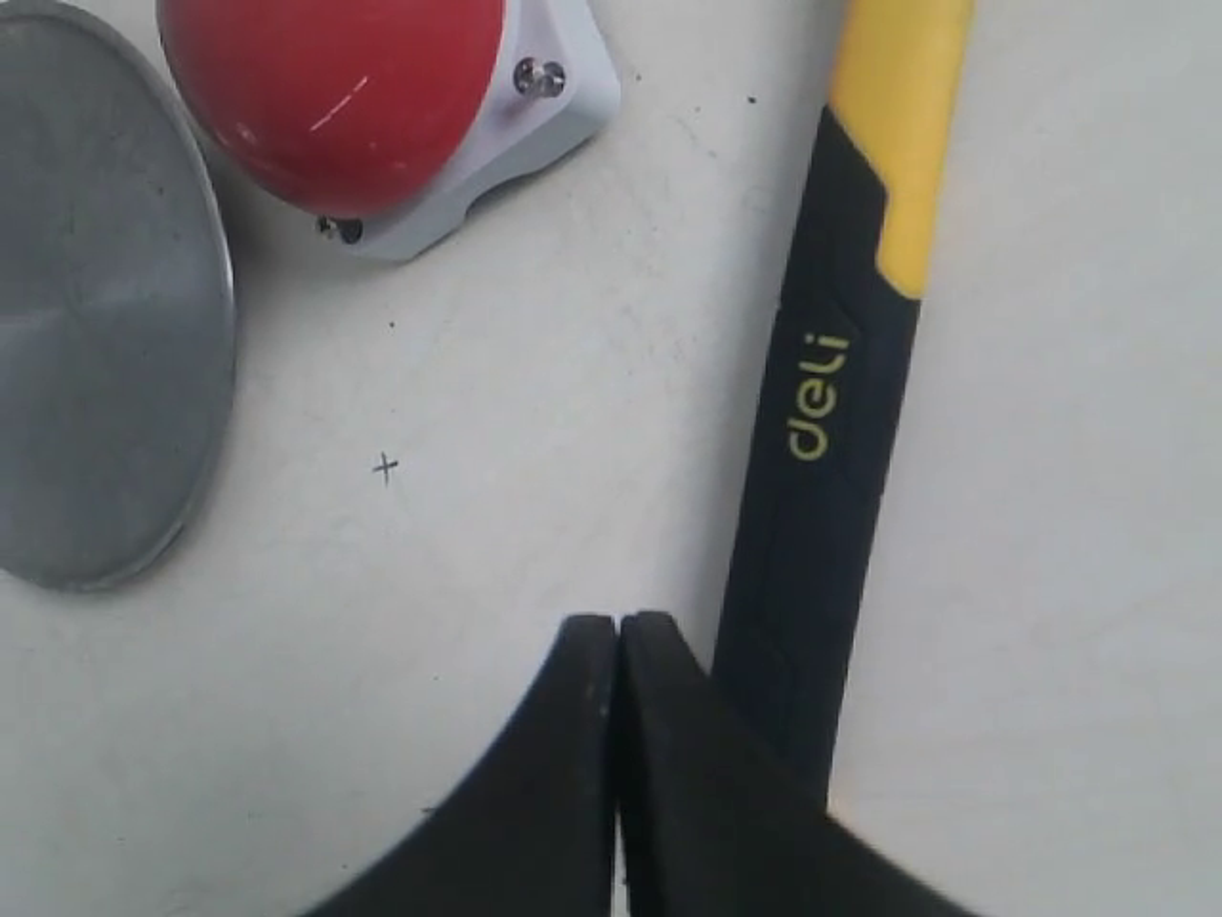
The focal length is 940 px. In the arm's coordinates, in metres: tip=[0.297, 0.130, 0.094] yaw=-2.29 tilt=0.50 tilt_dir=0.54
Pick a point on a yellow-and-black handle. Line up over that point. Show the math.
Yellow-and-black handle: pixel (860, 258)
Where the gripper would land: (808, 505)
Error right in the image ≈ 0.006 m
Error up in the image ≈ 0.051 m
Image right, in the arm's axes = (cos(yaw), sin(yaw)) = (cos(-2.29), sin(-2.29)) = (-0.659, -0.752)
Image up, in the arm's axes = (-sin(yaw), cos(yaw)) = (0.752, -0.659)
Move = error right × image right + error up × image up = 0.006 × (-0.659, -0.752) + 0.051 × (0.752, -0.659) = (0.034, -0.038) m
Target = tip + move = (0.297, 0.130) + (0.034, -0.038) = (0.331, 0.092) m
Length of the move = √(0.034² + (-0.038)²) = 0.051 m
Lined up to begin with (within 0.02 m)? 0.051 ≥ 0.02, so no
